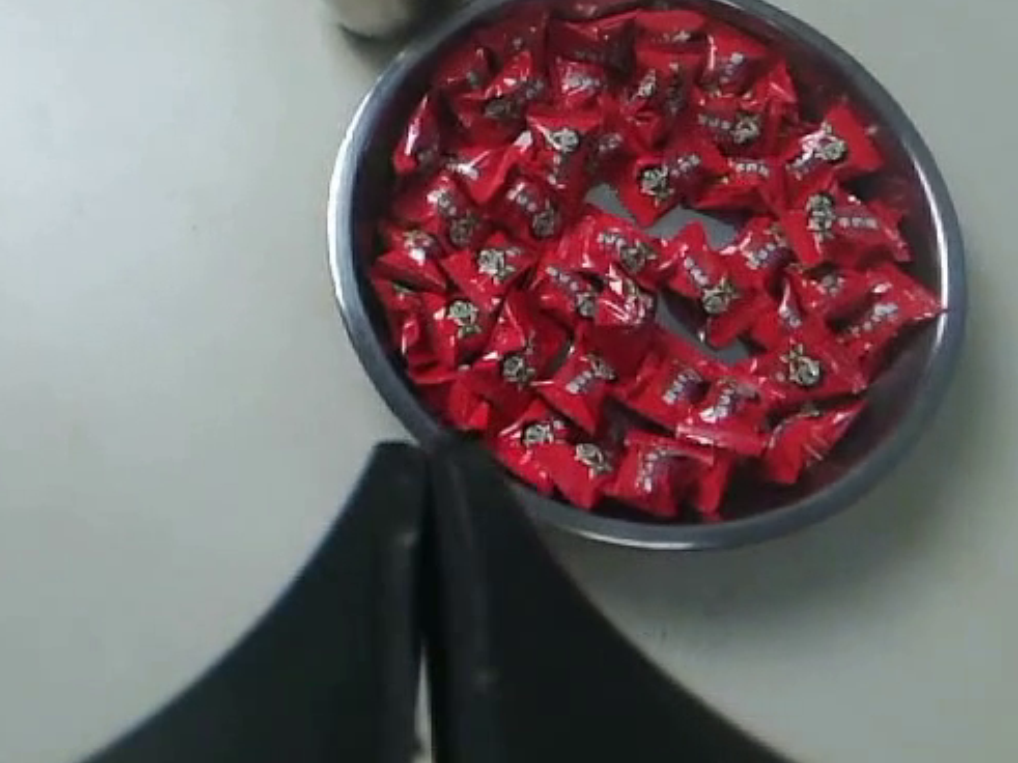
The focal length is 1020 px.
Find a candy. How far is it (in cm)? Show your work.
Pixel: (832, 227)
Opposite edges: (784, 228), (892, 223)
Size in the image = √((892 - 784)² + (228 - 223)²) = 108 px
Actual size ≈ 3.9 cm
Depth = focal length × actual size / size in the image = 1020 × 3.9 / 108 = 36.8 cm
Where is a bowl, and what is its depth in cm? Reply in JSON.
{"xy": [905, 397], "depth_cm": 35.8}
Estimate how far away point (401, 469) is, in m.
0.106
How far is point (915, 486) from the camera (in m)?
0.380
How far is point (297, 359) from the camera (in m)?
0.392
